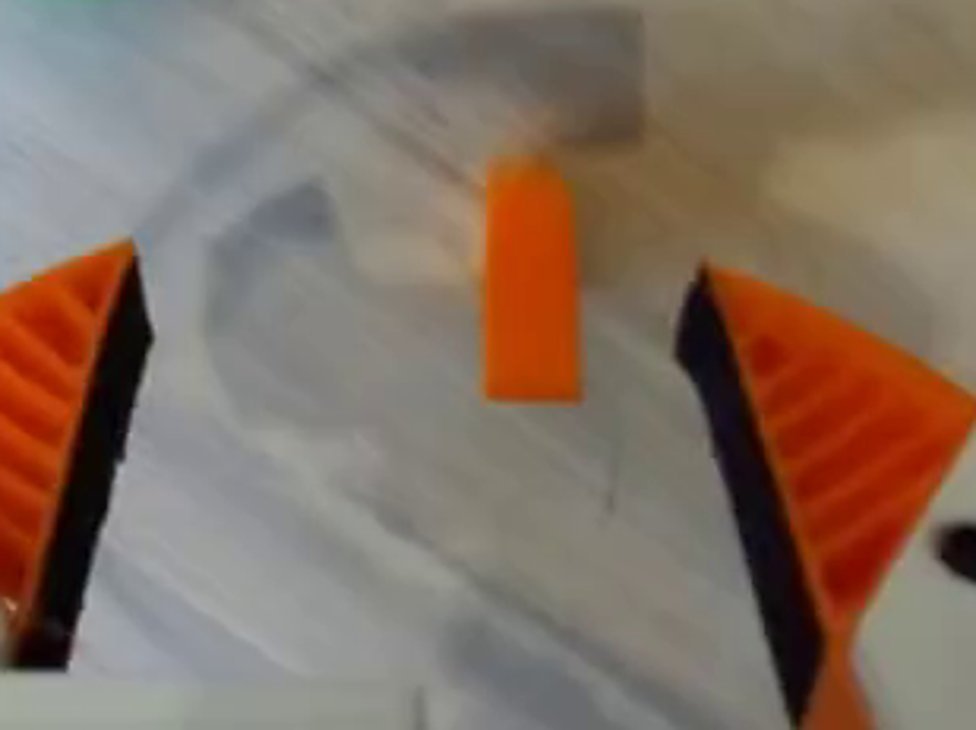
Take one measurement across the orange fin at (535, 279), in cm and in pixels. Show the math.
Real span ~ 2.1 cm
Edge pixels: (481, 281), (579, 278)
Span in the image = sqrt((579 - 481)**2 + (281 - 278)**2) = 98 px
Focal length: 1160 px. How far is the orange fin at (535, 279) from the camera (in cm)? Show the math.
Depth = focal length * real span / span in the image = 1160 * 2.1 / 98 = 24.9 cm
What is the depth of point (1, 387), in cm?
17.5
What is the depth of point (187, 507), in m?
0.336
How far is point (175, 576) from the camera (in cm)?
34.0
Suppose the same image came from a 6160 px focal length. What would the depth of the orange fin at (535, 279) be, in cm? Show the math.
Depth = focal length * real span / span in the image = 6160 * 2.1 / 98 = 132.0 cm
